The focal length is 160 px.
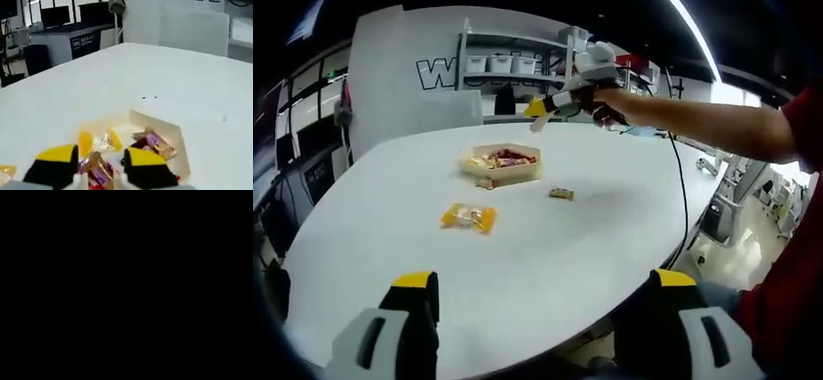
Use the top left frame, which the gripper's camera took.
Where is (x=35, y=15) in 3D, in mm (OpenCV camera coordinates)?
(-3150, -2764, 4453)

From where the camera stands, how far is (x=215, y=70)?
0.613 metres

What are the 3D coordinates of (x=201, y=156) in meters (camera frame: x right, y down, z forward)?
(0.144, 0.118, 0.263)

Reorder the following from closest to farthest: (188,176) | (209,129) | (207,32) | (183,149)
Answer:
(188,176)
(183,149)
(209,129)
(207,32)

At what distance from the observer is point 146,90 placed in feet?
1.601

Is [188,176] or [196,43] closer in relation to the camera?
[188,176]

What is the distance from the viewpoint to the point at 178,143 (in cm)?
26.8

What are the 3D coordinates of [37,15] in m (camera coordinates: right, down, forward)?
(-3.013, -2.714, 4.404)

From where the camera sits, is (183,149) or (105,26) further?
(105,26)

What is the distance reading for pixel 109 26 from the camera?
2.416 metres

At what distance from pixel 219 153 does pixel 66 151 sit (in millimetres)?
292

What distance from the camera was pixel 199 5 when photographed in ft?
6.290

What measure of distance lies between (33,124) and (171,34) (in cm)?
92.8

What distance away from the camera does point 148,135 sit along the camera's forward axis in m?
0.286

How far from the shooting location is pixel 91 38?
7.207 feet

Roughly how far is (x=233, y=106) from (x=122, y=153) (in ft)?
1.119

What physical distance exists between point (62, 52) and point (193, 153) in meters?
2.202

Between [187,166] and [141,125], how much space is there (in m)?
0.137

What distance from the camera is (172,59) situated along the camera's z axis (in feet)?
2.470

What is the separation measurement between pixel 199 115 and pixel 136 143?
209 millimetres

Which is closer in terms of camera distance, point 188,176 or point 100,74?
point 188,176

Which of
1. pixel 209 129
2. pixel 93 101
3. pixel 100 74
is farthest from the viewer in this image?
pixel 100 74

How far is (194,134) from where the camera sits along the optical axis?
1.039 ft
